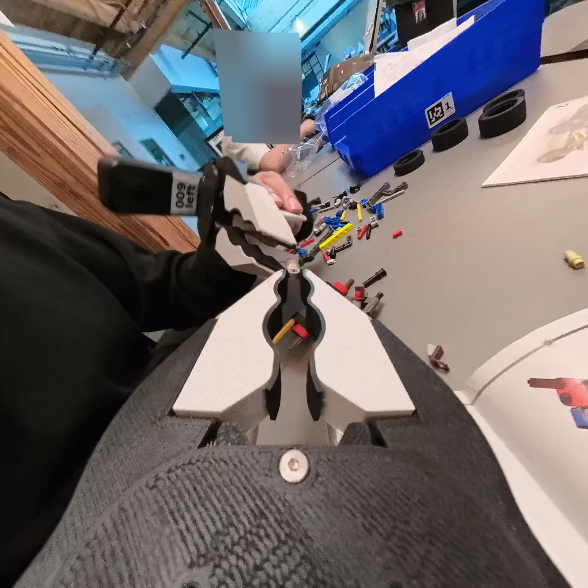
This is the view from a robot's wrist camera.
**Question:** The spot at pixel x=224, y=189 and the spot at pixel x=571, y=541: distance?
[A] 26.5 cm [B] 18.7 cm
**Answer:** [A] 26.5 cm

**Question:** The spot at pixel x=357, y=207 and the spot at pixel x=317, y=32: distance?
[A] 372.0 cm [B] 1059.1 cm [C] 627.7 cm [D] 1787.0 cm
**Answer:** [C] 627.7 cm

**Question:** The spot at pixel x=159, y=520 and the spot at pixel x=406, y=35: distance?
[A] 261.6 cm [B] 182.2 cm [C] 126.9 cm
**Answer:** [A] 261.6 cm

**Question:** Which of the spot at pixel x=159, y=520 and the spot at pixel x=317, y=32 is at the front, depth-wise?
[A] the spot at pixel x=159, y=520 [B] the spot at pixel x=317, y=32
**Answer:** [A] the spot at pixel x=159, y=520

